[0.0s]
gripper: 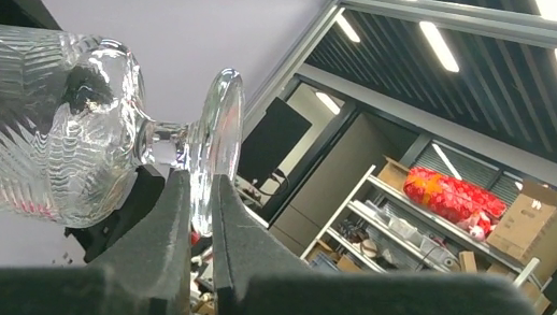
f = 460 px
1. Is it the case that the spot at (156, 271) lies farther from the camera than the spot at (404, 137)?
No
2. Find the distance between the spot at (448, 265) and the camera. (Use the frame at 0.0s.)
3.97m
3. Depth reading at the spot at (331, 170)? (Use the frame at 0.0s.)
5.27m
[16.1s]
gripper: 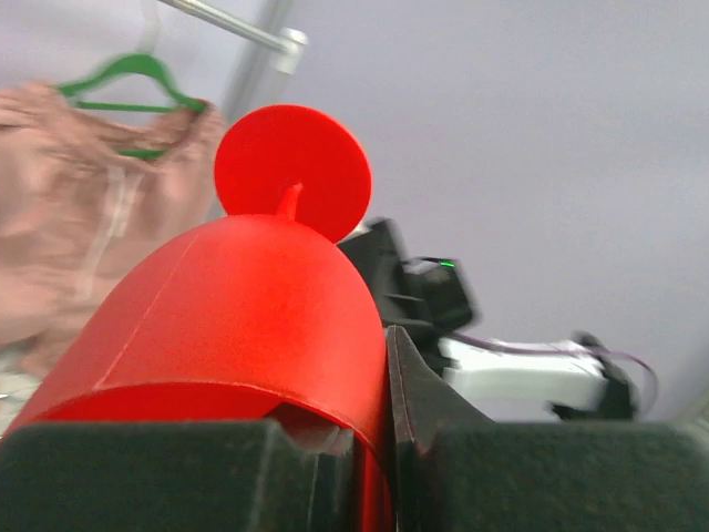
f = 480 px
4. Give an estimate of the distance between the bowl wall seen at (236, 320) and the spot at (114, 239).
0.69m
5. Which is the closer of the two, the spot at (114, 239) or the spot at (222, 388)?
The spot at (222, 388)
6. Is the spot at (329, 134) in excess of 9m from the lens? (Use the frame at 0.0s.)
No
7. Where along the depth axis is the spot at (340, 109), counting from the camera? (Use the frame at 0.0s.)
5.57m
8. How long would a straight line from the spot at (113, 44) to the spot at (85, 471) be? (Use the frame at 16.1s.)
0.80m
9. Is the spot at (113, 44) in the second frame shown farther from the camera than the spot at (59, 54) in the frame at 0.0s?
Yes
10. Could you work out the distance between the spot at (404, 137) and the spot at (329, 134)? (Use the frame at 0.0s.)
0.84m
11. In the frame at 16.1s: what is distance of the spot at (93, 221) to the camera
0.62m
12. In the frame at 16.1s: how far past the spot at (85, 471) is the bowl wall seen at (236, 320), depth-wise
0.05m
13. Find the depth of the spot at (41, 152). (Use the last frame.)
0.49m
